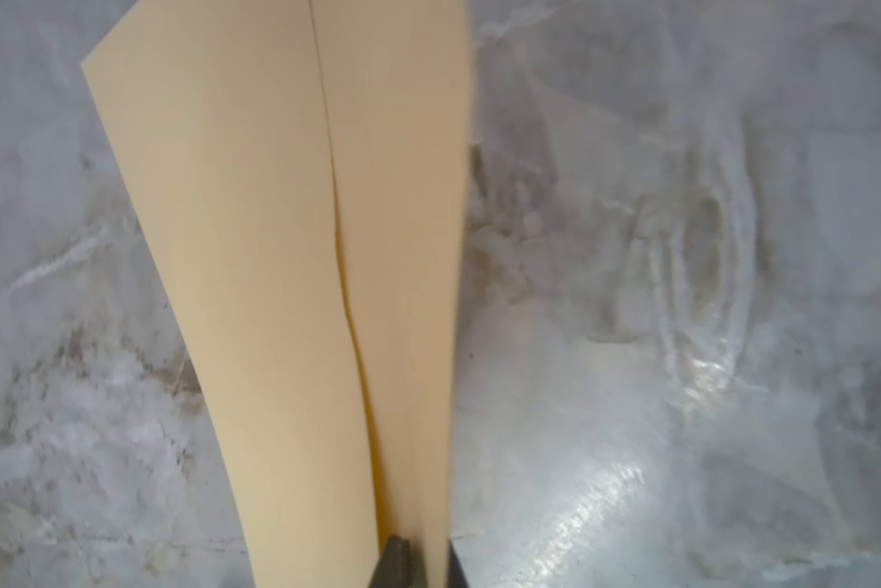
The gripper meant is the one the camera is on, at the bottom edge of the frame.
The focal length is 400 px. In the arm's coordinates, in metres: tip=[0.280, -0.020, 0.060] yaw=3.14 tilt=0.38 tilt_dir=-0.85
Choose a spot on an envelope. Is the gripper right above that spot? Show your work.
Envelope: at (279, 252)
Going straight down, the gripper lands at: (458, 457)
Error right in the picture: about -0.065 m
Error up in the picture: about 0.066 m
Picture right, in the arm's axes = (cos(yaw), sin(yaw)) = (cos(3.14), sin(3.14)) = (-1.000, 0.002)
Picture up, in the arm's axes = (-sin(yaw), cos(yaw)) = (-0.002, -1.000)
Move = error right * picture right + error up * picture up = -0.065 * (-1.000, 0.002) + 0.066 * (-0.002, -1.000) = (0.065, -0.066) m
Goal = tip + move = (0.280, -0.020) + (0.065, -0.066) = (0.345, -0.086) m
Length of the move = sqrt(0.065^2 + (-0.066)^2) = 0.093 m
Lined up (within 0.02 m)? 0.093 >= 0.02, so no
